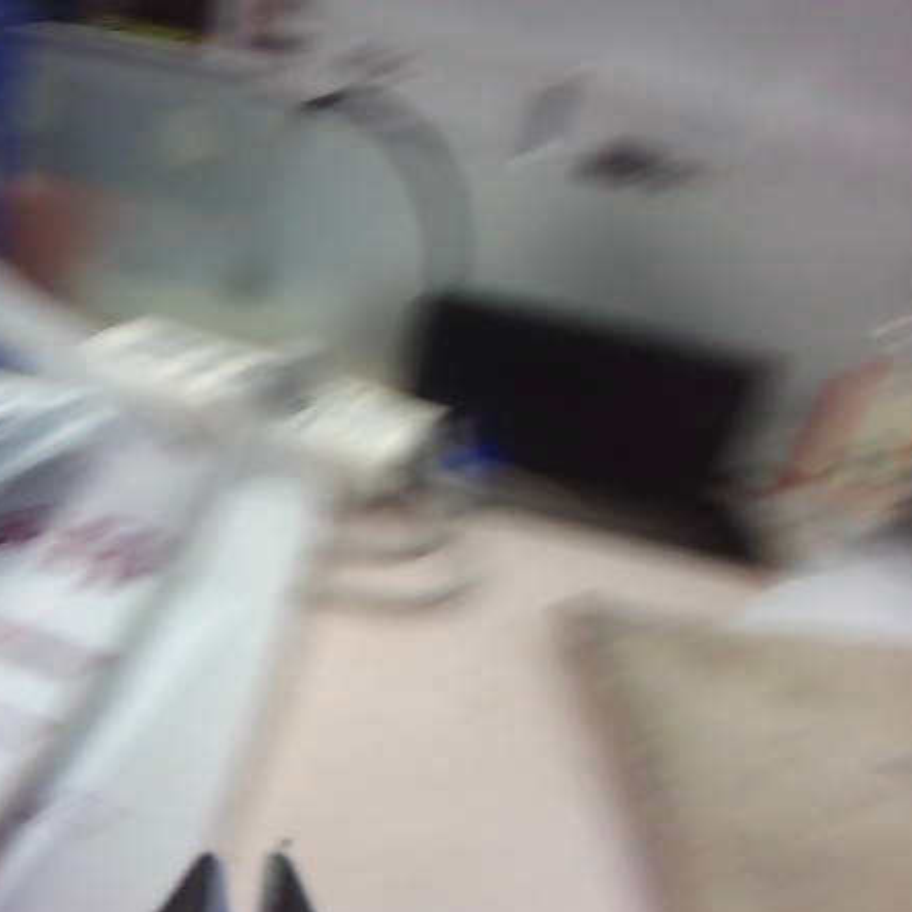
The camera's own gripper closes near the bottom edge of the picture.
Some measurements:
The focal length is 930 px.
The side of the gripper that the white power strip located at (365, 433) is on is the right.
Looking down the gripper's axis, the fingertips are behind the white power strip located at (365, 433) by 373 mm.
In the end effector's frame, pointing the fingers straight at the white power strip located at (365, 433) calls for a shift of 22 mm right and 126 mm down.
